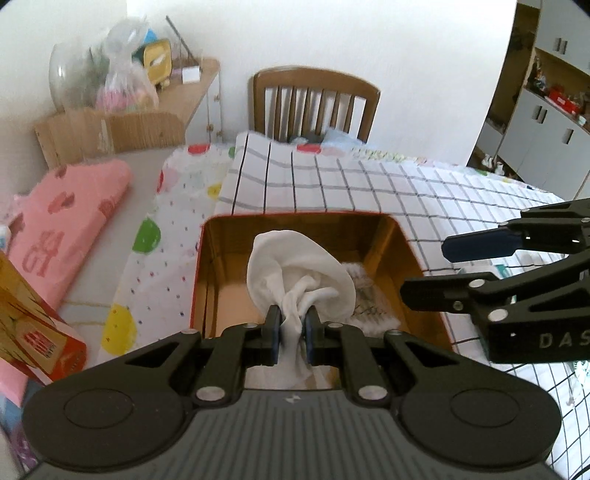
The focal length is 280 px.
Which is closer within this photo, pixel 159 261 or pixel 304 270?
pixel 304 270

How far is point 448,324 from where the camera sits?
9.81 inches

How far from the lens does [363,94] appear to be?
842mm

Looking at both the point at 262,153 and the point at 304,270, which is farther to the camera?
the point at 262,153

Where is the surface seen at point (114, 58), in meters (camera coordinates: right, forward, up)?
(-0.308, 0.317, 0.323)

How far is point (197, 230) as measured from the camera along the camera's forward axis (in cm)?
31.1

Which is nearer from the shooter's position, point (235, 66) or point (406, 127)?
point (235, 66)

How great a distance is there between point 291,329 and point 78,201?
0.357m

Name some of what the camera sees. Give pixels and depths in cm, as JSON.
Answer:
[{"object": "wooden chair", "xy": [316, 79], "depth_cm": 85.3}, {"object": "white sock-like cloth", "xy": [295, 273], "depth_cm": 17.9}]

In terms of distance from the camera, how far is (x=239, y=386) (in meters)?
0.064

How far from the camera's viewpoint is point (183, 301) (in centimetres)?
24.8

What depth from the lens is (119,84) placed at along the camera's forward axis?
0.391m

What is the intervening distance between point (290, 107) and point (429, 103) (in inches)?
25.19

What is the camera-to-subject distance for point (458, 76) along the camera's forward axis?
907mm

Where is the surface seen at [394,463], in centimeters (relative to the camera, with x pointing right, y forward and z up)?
(1.9, 3.6, -4.0)

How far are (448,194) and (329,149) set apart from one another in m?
0.223

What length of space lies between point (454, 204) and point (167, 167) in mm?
448

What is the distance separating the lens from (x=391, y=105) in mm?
1029
